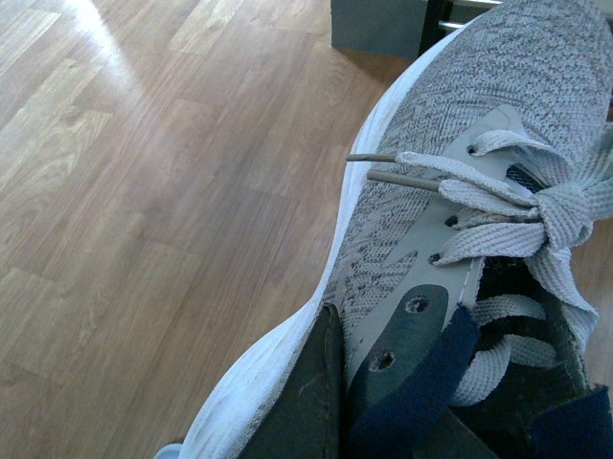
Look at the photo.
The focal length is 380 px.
1. How much distance separates the camera from the surface at [214, 352]?
Roughly 56.8 cm from the viewpoint.
2. I'd like to know the distance between the surface at [316, 190] and the surface at [102, 266].
Around 39.5 cm, point to point.
3. Estimate the distance from the camera to the surface at [134, 152].
The camera is 76.6 cm from the surface at [134, 152].
4. Camera-to-surface at [316, 190] range?
Approximately 66.5 cm.
5. please estimate depth for the surface at [396, 377]
The surface at [396, 377] sits about 7.0 cm away.
6. depth from camera for the surface at [555, 282]
The surface at [555, 282] sits about 9.1 cm away.
7. What distance is the surface at [102, 266] from the camera at?
The depth is 65.8 cm.
